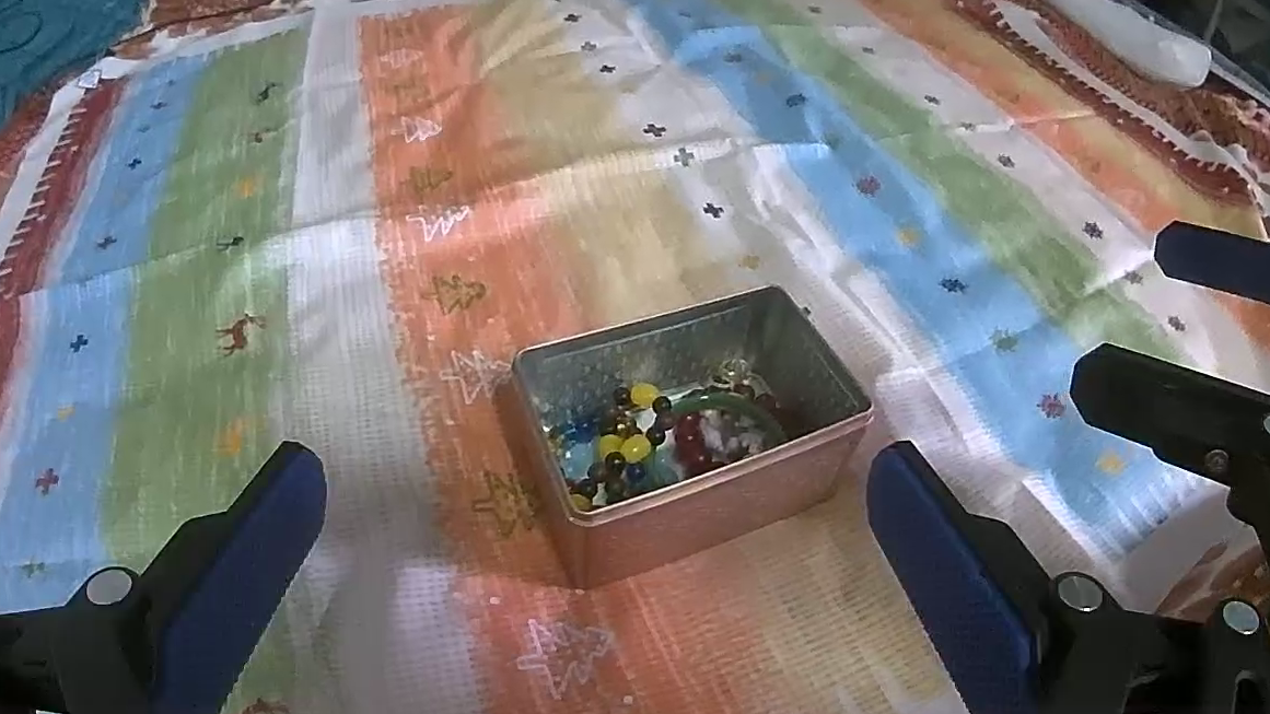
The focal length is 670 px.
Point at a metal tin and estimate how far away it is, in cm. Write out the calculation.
Position in the image: (568, 379)
Edge pixels: (656, 317), (733, 537)
Apparent size = √((733 − 656)² + (537 − 317)²) = 233 px
Actual size ≈ 11.0 cm
Distance from the camera = focal length × actual size ÷ apparent size = 670 × 11.0 ÷ 233 = 31.6 cm
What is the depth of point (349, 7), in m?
0.734
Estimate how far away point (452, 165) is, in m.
0.513
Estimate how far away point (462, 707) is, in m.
0.222
